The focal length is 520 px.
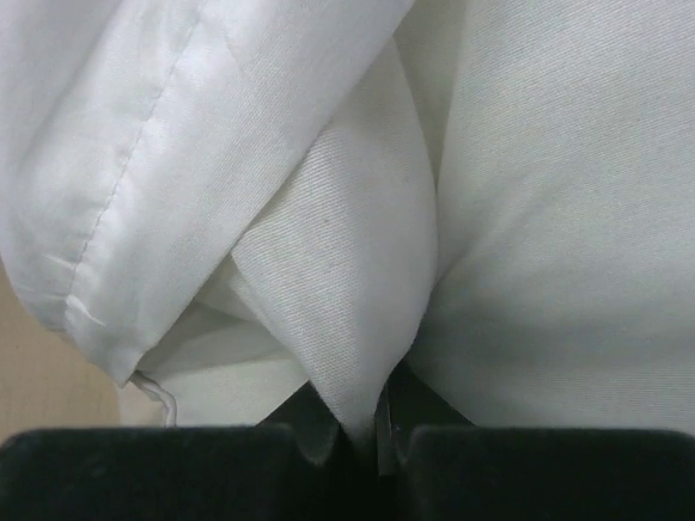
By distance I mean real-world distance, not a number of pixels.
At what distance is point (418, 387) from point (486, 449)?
6.9cm

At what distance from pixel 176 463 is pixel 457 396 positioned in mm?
145

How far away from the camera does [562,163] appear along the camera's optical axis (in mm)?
145

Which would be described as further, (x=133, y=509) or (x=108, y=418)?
(x=108, y=418)

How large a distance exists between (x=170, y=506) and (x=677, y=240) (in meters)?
0.150

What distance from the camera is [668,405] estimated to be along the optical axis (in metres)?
0.147

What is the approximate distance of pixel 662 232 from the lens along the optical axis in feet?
0.460

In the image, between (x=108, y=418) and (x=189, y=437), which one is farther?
(x=108, y=418)

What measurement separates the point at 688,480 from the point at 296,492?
2.9 centimetres

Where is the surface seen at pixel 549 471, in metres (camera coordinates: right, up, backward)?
(0.013, -0.014, -0.033)

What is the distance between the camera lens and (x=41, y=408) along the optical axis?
32.2 centimetres

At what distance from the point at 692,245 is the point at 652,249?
10 mm

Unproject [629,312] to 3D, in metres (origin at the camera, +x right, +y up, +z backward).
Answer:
(0.082, -0.015, -0.146)

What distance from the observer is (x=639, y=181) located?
0.141 metres

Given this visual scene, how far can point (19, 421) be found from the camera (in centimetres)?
33.0

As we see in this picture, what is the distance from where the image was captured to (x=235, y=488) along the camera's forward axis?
0.033m

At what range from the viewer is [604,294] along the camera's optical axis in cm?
14.6

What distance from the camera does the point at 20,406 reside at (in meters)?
0.328

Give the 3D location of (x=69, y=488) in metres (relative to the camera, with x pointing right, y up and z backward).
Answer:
(-0.018, -0.014, -0.033)

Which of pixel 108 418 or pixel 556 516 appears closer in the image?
pixel 556 516
